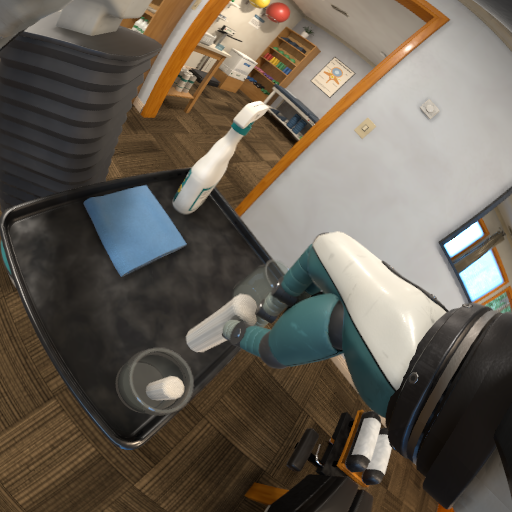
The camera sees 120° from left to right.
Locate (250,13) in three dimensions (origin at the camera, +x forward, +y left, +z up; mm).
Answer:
(2848, 99, 4350)

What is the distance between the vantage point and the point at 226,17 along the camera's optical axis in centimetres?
255.4

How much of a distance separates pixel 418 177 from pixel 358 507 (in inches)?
64.14

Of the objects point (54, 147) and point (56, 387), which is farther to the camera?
point (56, 387)

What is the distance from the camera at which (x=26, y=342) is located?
652mm

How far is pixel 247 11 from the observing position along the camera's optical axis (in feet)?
9.100

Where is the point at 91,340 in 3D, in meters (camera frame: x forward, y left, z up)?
(0.270, 0.226, -0.116)

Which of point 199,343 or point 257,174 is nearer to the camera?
point 199,343

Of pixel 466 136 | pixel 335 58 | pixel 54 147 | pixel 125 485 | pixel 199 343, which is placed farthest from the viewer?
pixel 335 58

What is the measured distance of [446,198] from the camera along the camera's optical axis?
3.318 feet

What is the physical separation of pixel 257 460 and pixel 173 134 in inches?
103.85

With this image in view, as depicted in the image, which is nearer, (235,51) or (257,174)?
(257,174)

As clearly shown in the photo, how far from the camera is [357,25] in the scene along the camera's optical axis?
2.143m

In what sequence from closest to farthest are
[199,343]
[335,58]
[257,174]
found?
[199,343]
[257,174]
[335,58]

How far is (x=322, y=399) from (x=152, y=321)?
159.5 cm

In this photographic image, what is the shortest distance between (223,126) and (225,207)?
9.115 feet

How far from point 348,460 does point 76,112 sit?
1.446 m

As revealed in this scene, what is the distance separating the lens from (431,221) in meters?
1.100

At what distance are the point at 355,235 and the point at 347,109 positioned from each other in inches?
29.16

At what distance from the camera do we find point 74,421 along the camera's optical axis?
0.625 meters

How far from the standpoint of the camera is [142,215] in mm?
426

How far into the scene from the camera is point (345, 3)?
1.706 metres

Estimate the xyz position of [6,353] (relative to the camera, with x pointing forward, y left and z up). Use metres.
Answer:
(0.562, 1.016, -0.397)
